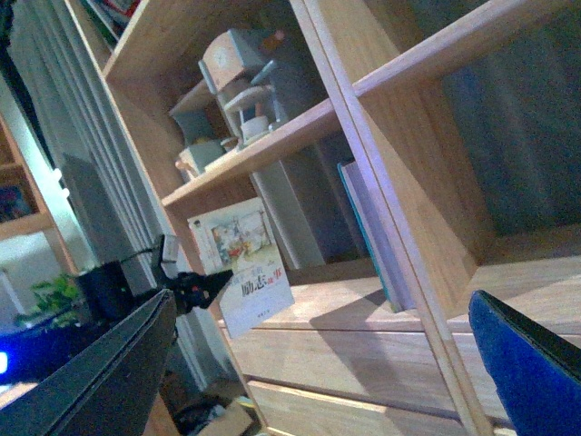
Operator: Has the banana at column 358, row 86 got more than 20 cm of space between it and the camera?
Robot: No banana in view, so I can't say.
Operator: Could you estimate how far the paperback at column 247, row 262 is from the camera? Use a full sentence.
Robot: As far as I can tell, the paperback at column 247, row 262 is 57.2 cm from the camera.
